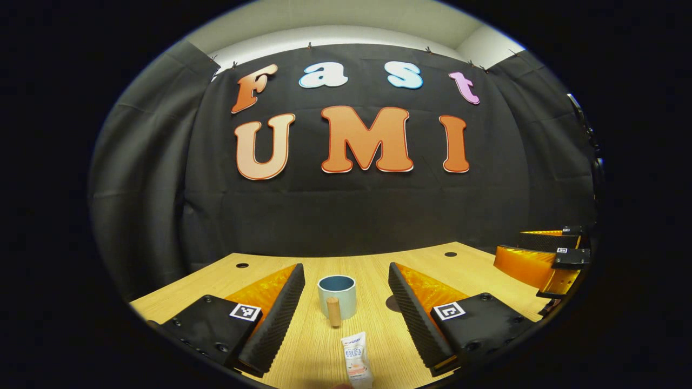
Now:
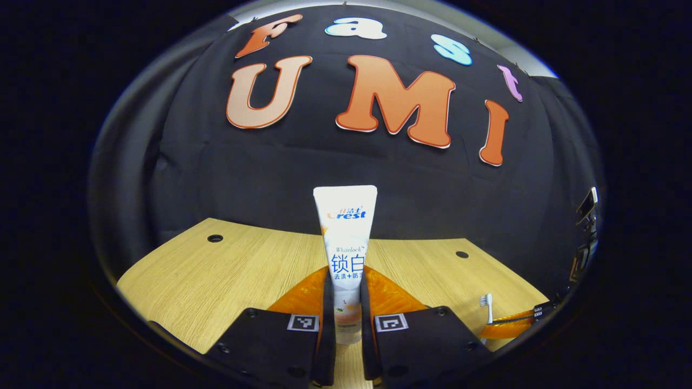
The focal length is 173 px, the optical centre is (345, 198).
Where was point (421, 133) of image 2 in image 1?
[387, 164]
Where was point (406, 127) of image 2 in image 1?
[375, 162]
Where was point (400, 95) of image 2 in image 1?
[365, 136]
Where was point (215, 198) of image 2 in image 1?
[238, 235]
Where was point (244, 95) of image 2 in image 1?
[249, 151]
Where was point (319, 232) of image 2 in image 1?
[324, 255]
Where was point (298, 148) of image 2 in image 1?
[297, 191]
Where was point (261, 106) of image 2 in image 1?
[264, 161]
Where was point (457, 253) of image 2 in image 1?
[446, 254]
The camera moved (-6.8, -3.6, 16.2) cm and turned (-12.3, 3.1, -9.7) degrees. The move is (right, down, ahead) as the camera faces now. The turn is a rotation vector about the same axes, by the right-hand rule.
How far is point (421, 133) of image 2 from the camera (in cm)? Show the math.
Match in image 1: (387, 164)
Lens distortion: too large to triangulate
Depth by eye: about 48.3 cm
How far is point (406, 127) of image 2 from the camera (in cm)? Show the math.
Match in image 1: (375, 162)
Lens distortion: too large to triangulate
Depth by eye: about 48.1 cm
